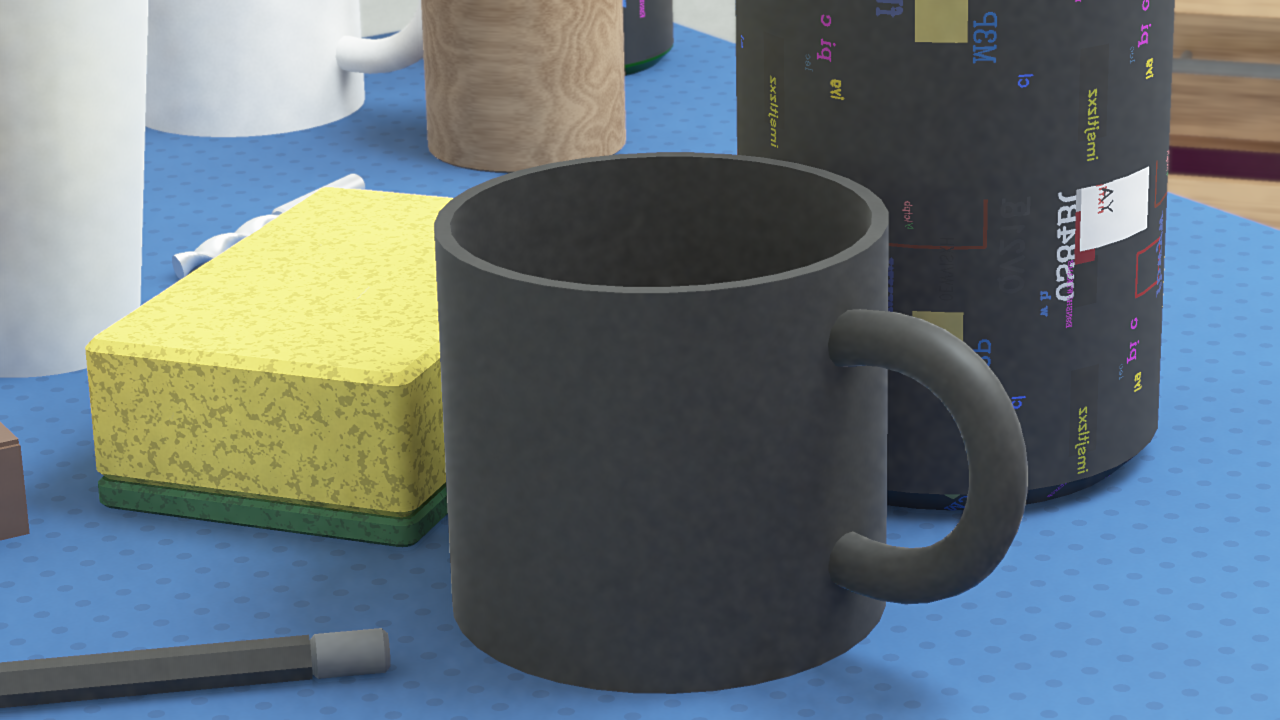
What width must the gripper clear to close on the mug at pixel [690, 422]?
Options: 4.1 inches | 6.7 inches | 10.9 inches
4.1 inches
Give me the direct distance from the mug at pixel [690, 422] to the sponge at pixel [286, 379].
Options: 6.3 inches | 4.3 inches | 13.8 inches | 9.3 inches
4.3 inches
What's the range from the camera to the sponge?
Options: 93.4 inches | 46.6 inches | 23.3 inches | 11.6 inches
23.3 inches
